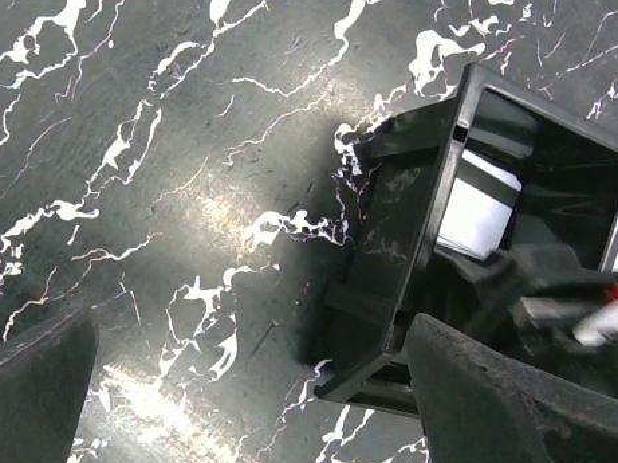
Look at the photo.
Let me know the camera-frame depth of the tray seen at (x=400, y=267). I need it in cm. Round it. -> Around 26 centimeters.
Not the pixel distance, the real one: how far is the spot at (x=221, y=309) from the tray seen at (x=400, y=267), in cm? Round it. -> Close to 10 centimeters.
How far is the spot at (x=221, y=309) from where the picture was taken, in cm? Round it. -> Maybe 29 centimeters.
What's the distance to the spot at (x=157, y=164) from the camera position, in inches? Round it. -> Approximately 11 inches.
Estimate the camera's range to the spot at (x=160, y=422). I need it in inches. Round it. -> Close to 11 inches.
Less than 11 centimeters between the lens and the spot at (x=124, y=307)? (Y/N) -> N
